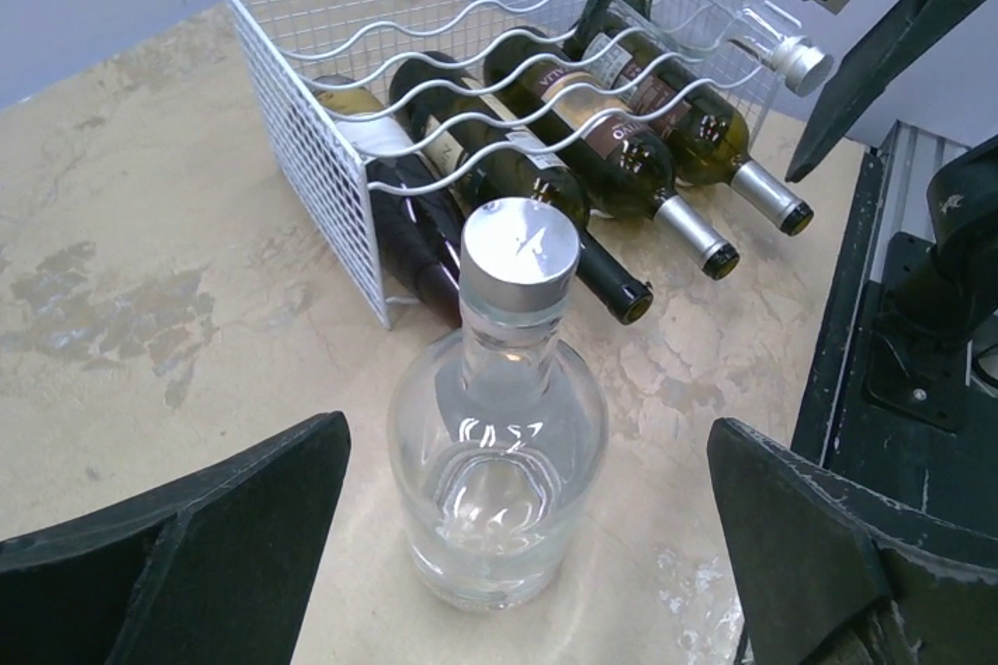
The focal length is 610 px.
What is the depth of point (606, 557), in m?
0.35
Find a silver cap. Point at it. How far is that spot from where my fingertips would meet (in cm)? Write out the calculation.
Where the fingertips would meet: at (527, 431), depth: about 14.8 cm
Silver cap: at (517, 232), depth: about 16.9 cm
Forward = object depth - fingertip depth = 16.9 - 14.8 = 2.1 cm
Right of the fingertips: about -0.4 cm
Down from the fingertips: about -5.1 cm
Total distance = sqrt(forward^2 + right^2 + down^2) = sqrt(2.1^2 + (-0.4)^2 + (-5.1)^2) = 5.5 cm
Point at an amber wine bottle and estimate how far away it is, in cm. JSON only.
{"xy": [510, 173], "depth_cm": 43.8}
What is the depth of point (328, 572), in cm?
33.1
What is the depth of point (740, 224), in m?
0.55
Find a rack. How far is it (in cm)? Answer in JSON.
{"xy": [315, 33], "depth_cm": 64.8}
